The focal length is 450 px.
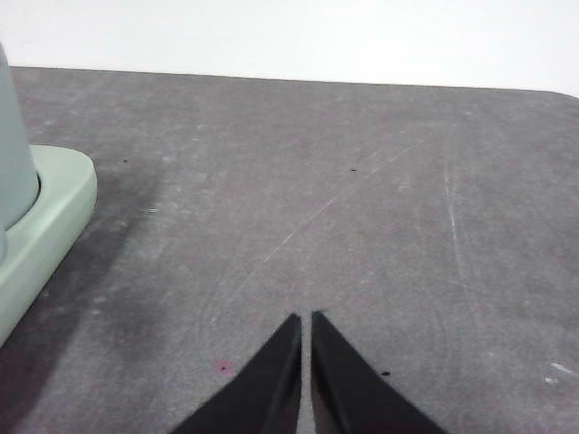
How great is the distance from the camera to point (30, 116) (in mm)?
523

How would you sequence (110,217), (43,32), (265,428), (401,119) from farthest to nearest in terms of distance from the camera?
(43,32) > (401,119) > (110,217) > (265,428)

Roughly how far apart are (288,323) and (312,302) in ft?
0.593

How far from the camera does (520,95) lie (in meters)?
0.679

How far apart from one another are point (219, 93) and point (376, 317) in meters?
0.439

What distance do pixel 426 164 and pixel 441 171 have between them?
0.063 ft

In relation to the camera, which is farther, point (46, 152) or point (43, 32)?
point (43, 32)

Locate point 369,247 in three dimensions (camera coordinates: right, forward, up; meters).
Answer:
(0.061, 0.344, -0.023)

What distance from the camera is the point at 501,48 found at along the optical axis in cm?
65.2

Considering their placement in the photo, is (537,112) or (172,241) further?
(537,112)

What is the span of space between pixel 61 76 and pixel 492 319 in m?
0.637

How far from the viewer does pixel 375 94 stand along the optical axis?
2.135 ft

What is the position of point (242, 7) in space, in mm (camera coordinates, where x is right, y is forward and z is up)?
(-65, 639, 295)

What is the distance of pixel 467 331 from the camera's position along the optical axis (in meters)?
0.276

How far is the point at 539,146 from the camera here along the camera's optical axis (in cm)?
51.8

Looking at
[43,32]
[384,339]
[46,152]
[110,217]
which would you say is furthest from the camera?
[43,32]

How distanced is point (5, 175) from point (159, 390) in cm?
14.3

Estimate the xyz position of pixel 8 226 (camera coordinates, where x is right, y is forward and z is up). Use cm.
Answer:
(-15.7, 25.7, -0.5)

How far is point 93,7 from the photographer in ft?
2.110

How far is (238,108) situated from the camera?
0.581 meters

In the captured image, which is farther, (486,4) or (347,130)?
(486,4)

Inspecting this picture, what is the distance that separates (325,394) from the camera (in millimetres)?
93

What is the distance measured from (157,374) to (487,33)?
0.638m
